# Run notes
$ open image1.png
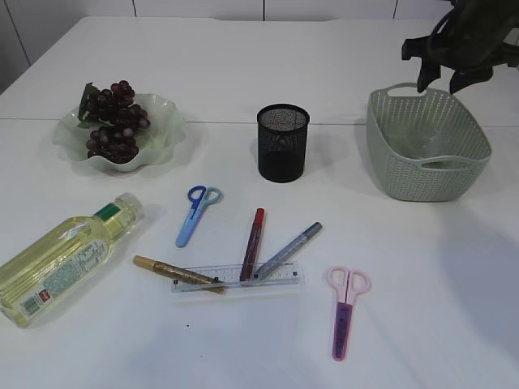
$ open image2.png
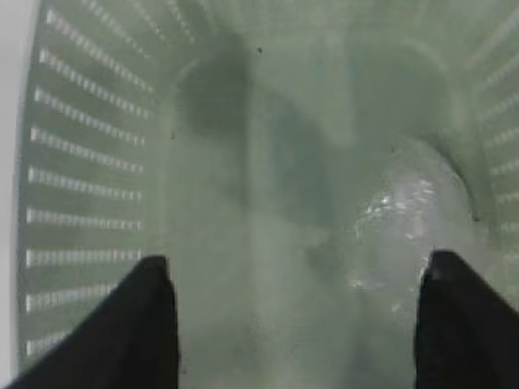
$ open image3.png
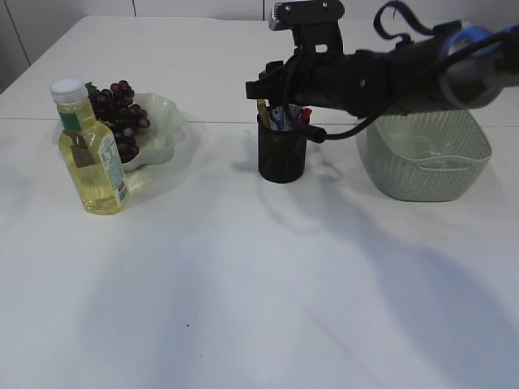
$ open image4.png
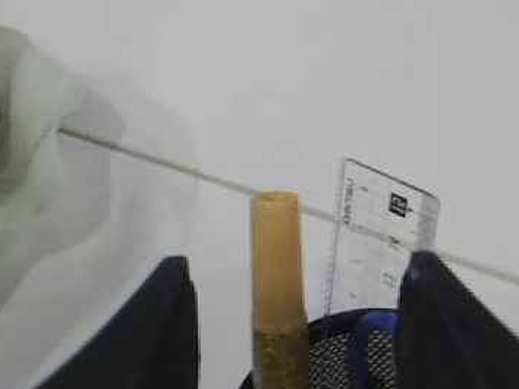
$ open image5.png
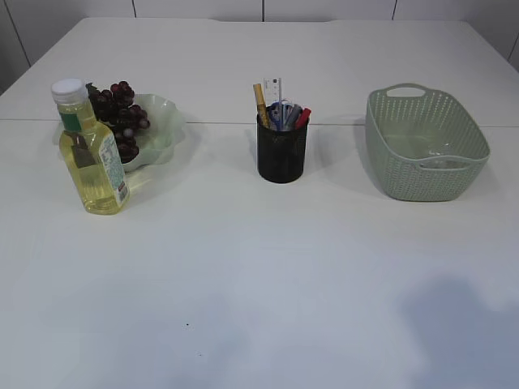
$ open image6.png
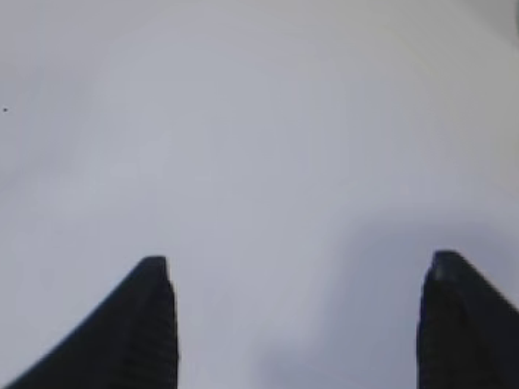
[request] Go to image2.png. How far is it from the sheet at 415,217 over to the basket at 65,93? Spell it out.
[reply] One hundred thirty-four millimetres.
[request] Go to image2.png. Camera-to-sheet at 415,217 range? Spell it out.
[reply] Two hundred seventy-two millimetres.
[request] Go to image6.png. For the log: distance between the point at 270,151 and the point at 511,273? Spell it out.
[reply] One hundred sixty-five millimetres.
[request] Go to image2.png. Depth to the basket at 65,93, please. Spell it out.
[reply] Two hundred twenty-six millimetres.
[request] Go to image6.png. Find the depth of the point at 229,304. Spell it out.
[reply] Four hundred thirty millimetres.
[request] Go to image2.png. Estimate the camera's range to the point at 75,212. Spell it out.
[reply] Two hundred thirty-four millimetres.
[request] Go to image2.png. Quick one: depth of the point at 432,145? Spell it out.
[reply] Two hundred seventy-two millimetres.
